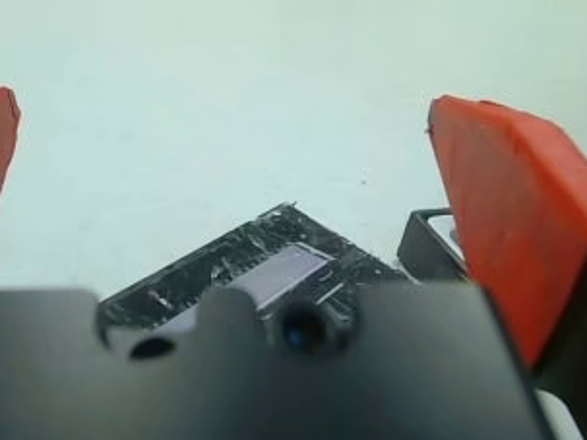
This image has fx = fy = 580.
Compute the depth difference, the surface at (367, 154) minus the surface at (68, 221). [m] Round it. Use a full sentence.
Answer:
How much farther the surface at (367, 154) is than the surface at (68, 221) from the camera: 0.09 m.
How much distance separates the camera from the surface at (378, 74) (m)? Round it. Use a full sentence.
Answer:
The z-distance from the camera to the surface at (378, 74) is 0.40 m.
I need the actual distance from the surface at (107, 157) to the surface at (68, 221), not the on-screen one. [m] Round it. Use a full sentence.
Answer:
Going straight from the surface at (107, 157) to the surface at (68, 221) covers 0.05 m.
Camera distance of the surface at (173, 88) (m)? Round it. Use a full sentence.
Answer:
The depth of the surface at (173, 88) is 0.32 m.
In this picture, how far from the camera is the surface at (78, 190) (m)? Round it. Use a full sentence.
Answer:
Measured from the camera, the surface at (78, 190) is 0.22 m away.
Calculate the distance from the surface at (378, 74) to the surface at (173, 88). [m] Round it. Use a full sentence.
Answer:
The surface at (378, 74) and the surface at (173, 88) are 0.15 m apart.
